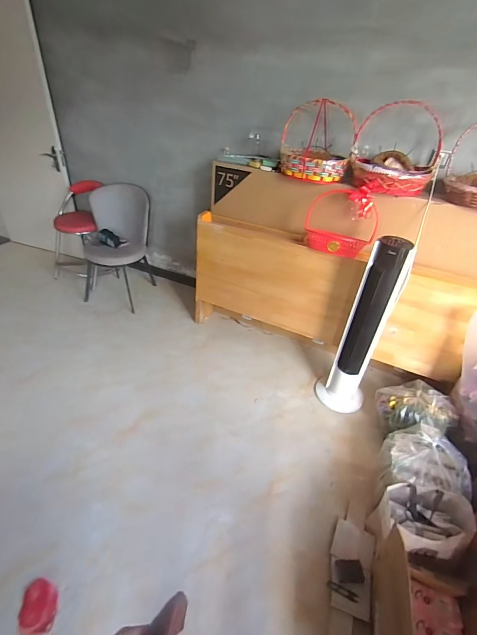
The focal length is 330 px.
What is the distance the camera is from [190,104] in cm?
201.3

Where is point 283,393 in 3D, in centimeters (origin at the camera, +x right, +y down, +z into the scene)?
(27.0, 45.7, 198.4)

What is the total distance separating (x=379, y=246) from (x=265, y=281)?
765 mm

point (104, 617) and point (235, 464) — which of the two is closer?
point (104, 617)

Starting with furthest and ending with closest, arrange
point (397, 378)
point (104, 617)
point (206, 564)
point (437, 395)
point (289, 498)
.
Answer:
point (397, 378) → point (437, 395) → point (289, 498) → point (206, 564) → point (104, 617)

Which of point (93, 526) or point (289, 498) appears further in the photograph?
point (289, 498)

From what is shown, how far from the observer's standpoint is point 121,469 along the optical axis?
1.486 metres

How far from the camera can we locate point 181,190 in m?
2.380

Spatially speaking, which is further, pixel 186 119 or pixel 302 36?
pixel 186 119

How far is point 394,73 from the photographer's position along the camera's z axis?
151.7 cm

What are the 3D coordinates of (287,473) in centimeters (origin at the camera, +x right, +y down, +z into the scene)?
(23.6, 75.1, 158.9)

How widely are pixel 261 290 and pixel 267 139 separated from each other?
2.957 feet

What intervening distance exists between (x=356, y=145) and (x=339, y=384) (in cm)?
128.9

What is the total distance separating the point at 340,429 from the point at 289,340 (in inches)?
29.92

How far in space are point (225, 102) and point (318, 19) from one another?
60.8cm

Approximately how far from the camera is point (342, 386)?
195.4 cm

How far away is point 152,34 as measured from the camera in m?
1.872

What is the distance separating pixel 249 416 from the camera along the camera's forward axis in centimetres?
184.9

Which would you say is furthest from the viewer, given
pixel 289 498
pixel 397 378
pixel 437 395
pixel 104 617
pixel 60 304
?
pixel 60 304

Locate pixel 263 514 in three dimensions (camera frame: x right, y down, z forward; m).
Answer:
(0.109, 0.857, 1.435)

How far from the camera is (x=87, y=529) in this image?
1.312 metres

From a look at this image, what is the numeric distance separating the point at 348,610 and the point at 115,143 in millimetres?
2862

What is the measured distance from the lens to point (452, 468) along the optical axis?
142.1 centimetres
